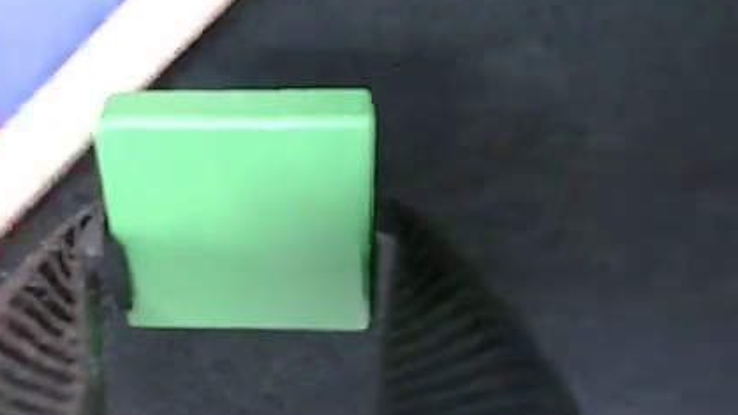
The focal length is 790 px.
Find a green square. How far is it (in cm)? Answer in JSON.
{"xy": [238, 192], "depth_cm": 11.3}
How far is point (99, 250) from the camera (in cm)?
11.4
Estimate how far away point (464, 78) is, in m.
0.128
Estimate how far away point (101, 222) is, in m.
0.120
